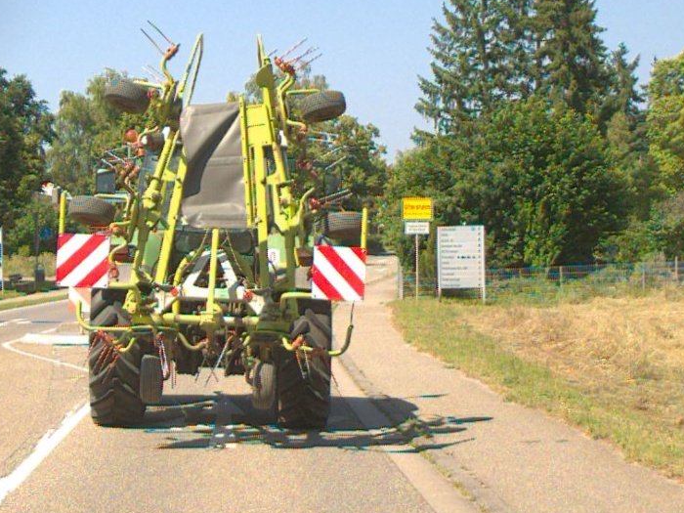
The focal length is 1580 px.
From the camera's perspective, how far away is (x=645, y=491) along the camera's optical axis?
34.8ft

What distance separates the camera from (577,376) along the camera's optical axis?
2246cm

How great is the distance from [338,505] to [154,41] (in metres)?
4.67

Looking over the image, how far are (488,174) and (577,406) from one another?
37629 millimetres

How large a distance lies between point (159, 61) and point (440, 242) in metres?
35.4

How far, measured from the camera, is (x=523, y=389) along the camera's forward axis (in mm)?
18018

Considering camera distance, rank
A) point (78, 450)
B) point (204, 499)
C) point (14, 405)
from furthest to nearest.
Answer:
point (14, 405)
point (78, 450)
point (204, 499)

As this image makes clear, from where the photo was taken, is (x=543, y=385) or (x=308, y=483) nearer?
(x=308, y=483)

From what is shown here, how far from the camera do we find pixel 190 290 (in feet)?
42.7

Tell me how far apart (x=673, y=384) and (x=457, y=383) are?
3.49 m

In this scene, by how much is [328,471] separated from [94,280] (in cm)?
231

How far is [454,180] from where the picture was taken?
5485 centimetres

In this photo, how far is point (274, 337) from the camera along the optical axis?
42.6 feet

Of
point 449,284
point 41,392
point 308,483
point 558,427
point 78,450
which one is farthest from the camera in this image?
point 449,284

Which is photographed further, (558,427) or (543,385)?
(543,385)

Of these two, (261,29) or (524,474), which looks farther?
(261,29)

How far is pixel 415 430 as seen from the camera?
15.0 meters

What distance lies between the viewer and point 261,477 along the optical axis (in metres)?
11.6

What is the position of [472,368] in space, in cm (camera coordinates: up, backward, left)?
(-144, -2158, -175)

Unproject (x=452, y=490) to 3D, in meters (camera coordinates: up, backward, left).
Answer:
(-1.57, -11.20, -0.77)

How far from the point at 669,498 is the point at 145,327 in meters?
4.65

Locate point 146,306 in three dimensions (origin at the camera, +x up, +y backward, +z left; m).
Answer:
(-0.39, -12.90, 1.61)

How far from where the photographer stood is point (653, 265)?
170 feet
